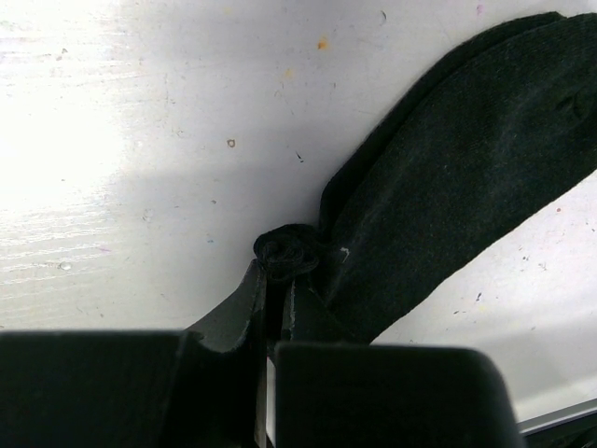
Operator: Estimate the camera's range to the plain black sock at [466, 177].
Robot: ~157 mm
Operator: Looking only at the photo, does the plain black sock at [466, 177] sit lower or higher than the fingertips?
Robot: Higher
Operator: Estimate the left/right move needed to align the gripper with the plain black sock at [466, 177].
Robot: Right by 79 mm
